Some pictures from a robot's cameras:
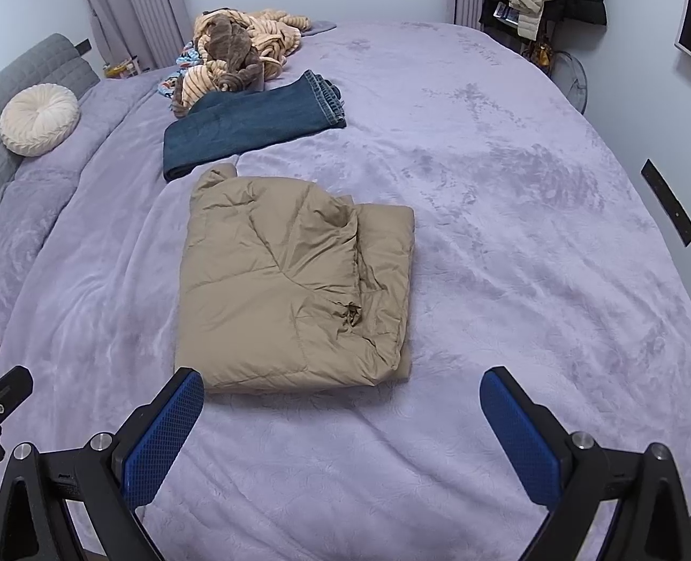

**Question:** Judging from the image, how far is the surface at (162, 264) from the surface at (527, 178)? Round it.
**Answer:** 28 inches

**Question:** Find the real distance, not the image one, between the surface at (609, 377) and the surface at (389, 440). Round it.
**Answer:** 13 inches

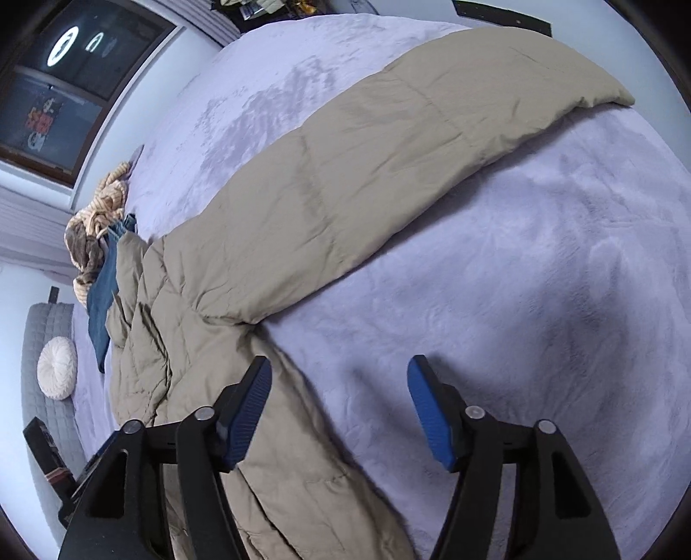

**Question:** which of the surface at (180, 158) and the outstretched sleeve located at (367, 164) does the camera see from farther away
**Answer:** The surface at (180, 158)

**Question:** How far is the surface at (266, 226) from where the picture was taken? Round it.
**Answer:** 8 inches

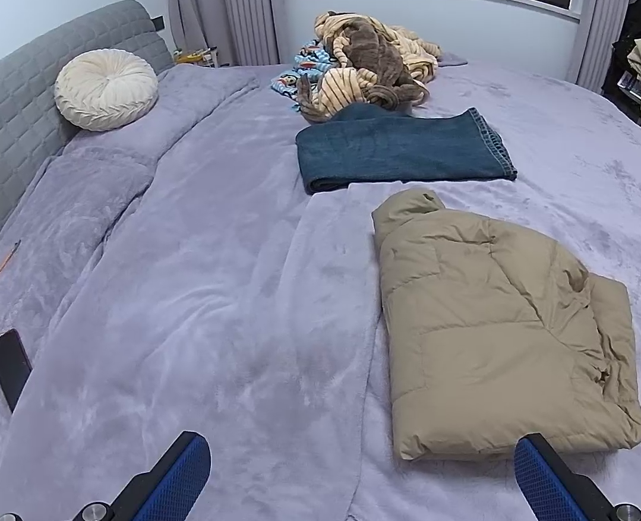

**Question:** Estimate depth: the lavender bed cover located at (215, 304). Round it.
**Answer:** 20 inches

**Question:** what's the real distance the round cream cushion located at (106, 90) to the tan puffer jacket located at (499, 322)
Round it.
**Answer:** 49 inches

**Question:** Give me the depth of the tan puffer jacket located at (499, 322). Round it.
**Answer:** 13 inches

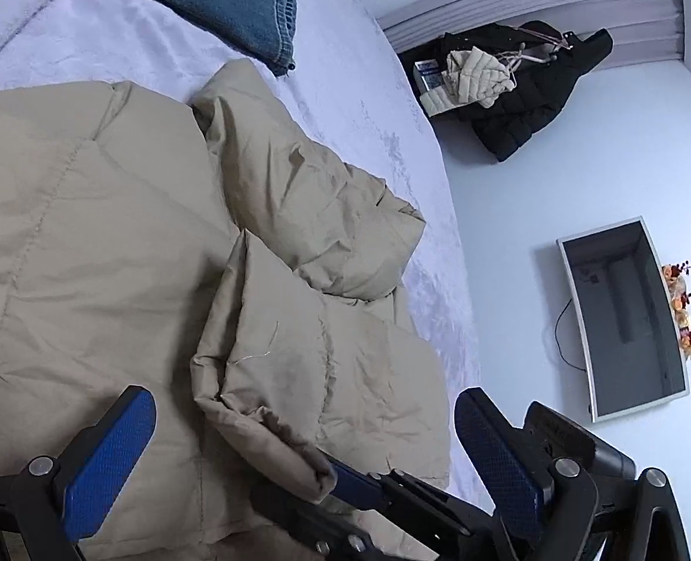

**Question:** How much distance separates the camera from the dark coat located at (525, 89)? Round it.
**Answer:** 57 inches

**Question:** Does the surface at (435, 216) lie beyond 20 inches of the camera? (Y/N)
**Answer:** Y

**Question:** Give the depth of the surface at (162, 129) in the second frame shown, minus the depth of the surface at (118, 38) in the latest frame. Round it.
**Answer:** 23 inches

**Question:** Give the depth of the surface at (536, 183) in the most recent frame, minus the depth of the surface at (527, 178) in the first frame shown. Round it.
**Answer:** 40 inches

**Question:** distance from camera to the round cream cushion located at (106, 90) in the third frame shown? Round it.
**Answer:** 37 inches

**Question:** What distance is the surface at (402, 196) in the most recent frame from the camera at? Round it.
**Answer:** 27 inches

